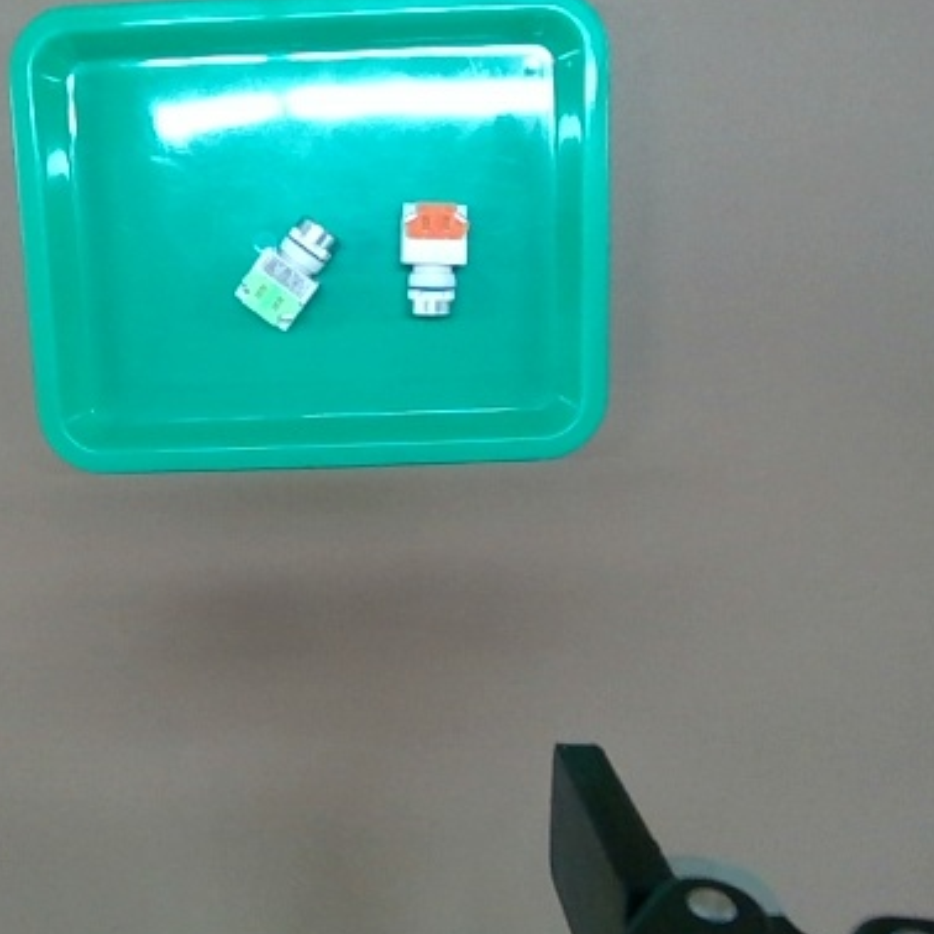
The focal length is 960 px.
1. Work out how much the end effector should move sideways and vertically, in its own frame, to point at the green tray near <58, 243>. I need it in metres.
Move the gripper 0.150m left and 0.120m up.
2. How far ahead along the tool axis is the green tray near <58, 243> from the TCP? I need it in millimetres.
400mm.
